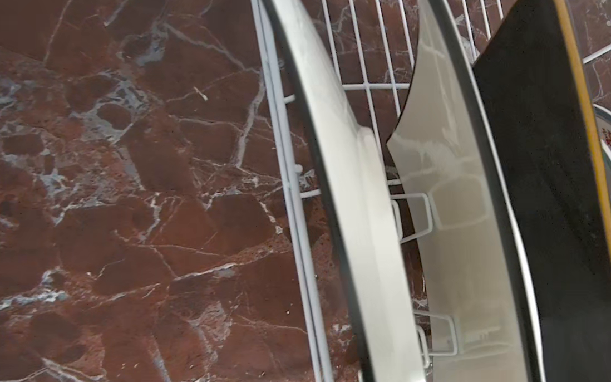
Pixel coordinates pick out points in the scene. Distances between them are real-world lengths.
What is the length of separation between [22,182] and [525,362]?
0.302 m

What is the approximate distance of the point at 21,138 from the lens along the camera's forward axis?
0.922 feet

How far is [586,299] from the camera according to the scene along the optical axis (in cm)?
13.8

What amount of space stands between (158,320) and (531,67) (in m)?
0.269

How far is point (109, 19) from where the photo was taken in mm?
312

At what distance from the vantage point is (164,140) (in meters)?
0.303

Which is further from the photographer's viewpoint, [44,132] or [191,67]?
[191,67]

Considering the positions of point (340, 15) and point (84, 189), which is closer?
point (84, 189)

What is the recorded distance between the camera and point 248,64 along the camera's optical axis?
0.332 meters

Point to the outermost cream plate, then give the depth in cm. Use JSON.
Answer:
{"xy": [348, 197], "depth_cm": 9.1}

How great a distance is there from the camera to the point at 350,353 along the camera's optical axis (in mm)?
302

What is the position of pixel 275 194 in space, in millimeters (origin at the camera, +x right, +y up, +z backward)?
(-22, -4, -315)

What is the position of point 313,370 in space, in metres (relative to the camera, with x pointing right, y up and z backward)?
(0.007, -0.135, -0.292)

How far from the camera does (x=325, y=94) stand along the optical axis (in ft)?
0.321

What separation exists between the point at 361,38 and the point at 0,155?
11.08 inches

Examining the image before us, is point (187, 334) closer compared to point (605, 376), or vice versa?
point (605, 376)

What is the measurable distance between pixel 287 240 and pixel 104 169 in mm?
132

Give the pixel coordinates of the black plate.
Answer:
(546,230)

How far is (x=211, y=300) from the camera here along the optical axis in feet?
0.939
